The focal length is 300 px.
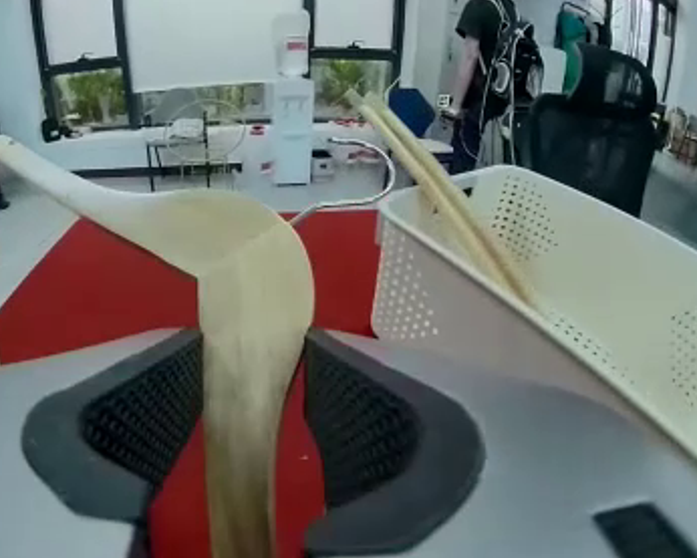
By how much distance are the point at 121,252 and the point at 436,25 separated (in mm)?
2658

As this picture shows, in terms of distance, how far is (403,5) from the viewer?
7.127 feet

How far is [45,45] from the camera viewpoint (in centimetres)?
130.7

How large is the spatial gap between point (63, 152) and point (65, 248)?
2851 millimetres

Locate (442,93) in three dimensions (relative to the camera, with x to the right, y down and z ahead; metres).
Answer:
(0.822, -1.383, 2.168)

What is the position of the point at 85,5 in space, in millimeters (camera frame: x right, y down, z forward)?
(-2195, -2283, 1252)

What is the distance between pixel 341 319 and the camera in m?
0.355

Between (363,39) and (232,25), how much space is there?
1260 millimetres

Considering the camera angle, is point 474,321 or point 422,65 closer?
point 474,321

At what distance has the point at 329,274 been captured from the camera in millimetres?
413

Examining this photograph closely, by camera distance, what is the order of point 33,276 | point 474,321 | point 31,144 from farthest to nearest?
point 31,144, point 33,276, point 474,321

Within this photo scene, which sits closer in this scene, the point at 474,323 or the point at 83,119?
the point at 474,323

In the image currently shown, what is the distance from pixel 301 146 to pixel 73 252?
2.120 metres

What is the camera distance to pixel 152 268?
0.360 meters

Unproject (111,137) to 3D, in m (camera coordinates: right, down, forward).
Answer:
(-2.069, -1.154, 1.951)

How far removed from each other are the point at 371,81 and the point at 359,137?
0.790 metres

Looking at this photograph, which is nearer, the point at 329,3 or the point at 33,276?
the point at 33,276

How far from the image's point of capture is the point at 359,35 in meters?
2.303

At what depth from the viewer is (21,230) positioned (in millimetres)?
1451

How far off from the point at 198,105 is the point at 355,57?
1585 millimetres

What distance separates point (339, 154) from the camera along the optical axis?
97.49 inches

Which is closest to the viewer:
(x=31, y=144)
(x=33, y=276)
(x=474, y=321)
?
(x=474, y=321)

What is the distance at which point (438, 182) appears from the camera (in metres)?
0.249
